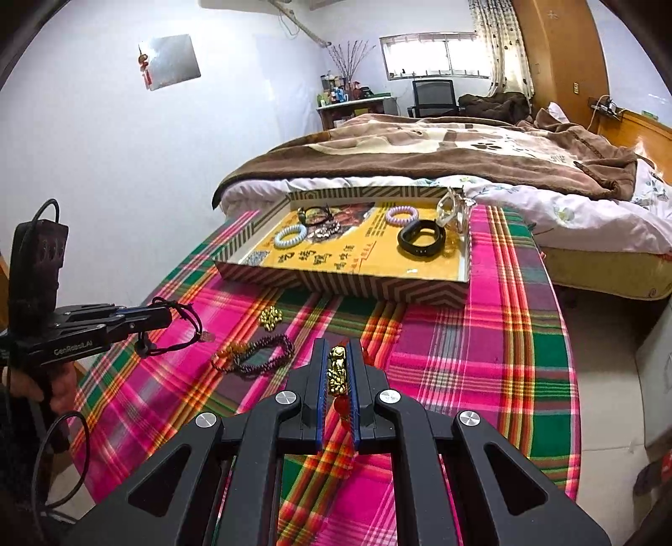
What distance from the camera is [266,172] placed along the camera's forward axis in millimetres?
838

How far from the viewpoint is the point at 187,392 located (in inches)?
8.44

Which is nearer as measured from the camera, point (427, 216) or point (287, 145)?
point (427, 216)

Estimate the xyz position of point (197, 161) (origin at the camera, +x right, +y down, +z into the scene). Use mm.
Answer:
(-859, -754, 1333)

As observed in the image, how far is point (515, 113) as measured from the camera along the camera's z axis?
4.902ft

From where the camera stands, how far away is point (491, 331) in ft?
0.651

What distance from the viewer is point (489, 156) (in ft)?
2.391

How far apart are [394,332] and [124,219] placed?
144.2 centimetres

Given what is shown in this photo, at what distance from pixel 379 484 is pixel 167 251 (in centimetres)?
156.0

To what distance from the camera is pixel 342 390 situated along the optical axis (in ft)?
0.350

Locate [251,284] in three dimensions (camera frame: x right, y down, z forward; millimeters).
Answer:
(-110, 3, 333)

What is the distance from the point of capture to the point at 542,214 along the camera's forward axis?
1.481 feet

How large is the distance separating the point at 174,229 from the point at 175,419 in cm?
143.2

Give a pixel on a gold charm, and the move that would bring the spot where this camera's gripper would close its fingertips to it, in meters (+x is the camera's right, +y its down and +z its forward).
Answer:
(337, 370), offset (0.000, 0.003, -0.018)

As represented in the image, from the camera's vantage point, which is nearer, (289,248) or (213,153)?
(289,248)

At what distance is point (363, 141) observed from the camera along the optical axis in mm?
969

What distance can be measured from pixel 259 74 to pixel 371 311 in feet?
7.348

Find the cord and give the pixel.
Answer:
(187, 326)

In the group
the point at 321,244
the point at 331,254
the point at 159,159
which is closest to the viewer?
the point at 331,254
